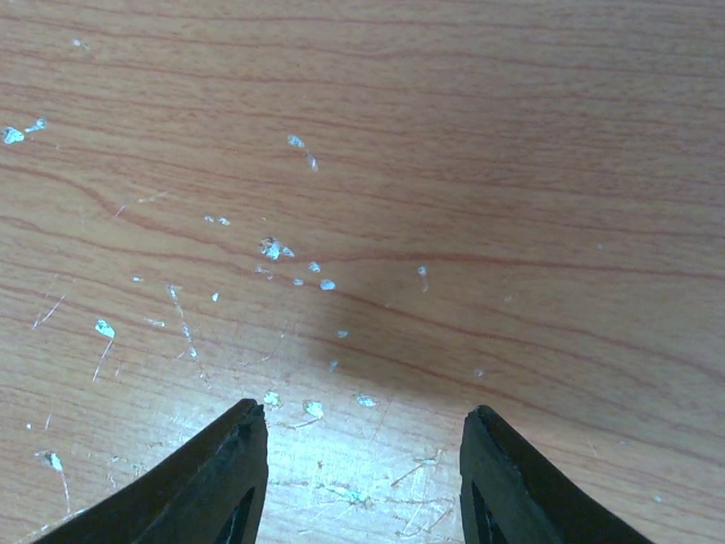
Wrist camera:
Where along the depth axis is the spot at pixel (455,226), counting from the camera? Approximately 0.106m.
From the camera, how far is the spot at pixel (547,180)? Approximately 0.102m.
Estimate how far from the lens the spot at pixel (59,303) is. Approximately 0.126m.
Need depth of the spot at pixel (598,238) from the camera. Approximately 0.101m.
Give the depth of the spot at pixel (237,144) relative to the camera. Approximately 0.112m.
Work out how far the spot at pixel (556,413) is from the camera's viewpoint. Approximately 0.108m.
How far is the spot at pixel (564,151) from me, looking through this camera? Approximately 0.100m.
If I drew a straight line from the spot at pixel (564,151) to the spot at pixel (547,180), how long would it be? Approximately 0.007m.
